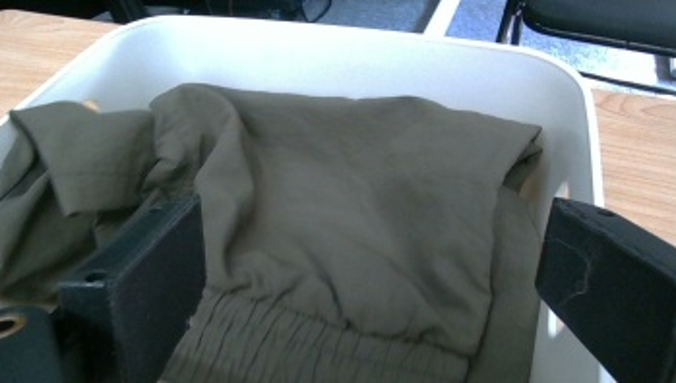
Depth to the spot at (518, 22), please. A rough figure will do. roughly 0.86 m
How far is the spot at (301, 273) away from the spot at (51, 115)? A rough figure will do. roughly 0.15 m
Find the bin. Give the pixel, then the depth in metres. (336, 60), 0.25 m
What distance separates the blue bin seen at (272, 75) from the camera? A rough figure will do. I don't see a blue bin.
